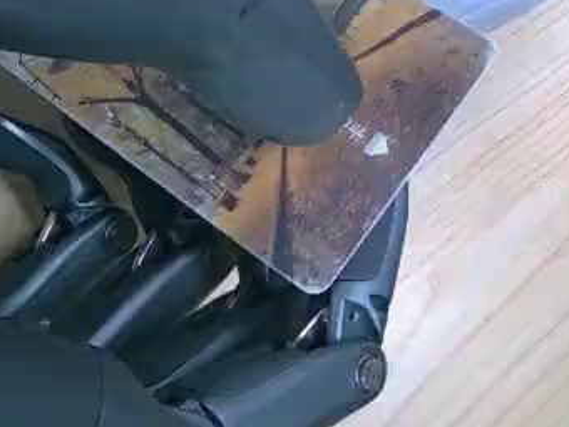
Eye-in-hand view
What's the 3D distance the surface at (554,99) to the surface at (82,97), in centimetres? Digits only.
13.4
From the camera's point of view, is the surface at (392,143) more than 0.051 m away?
yep
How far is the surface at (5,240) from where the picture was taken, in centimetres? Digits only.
16.6
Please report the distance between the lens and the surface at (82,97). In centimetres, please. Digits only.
12.7
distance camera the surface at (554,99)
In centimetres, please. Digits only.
20.0
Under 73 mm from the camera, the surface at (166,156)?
nope
